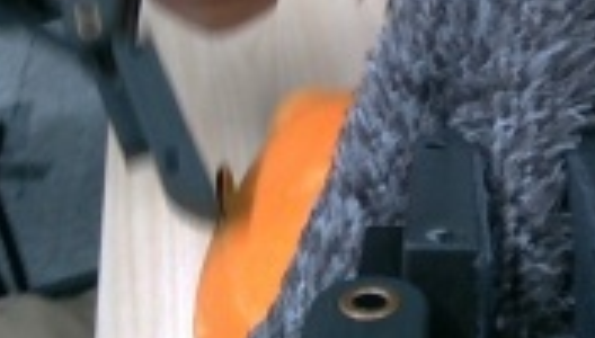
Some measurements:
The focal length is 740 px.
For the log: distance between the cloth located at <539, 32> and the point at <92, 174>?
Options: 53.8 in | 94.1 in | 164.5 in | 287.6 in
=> 53.8 in
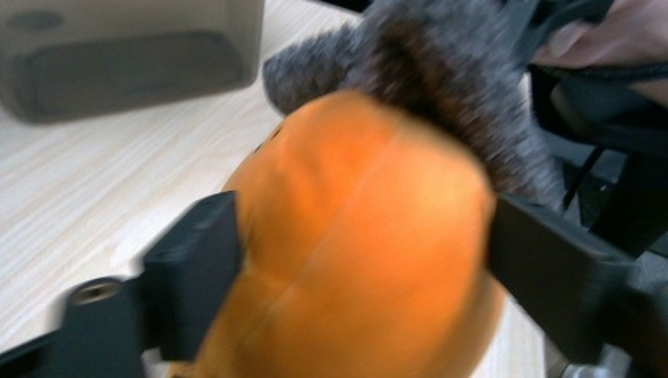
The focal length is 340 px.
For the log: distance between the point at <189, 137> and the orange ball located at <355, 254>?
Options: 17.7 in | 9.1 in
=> 9.1 in
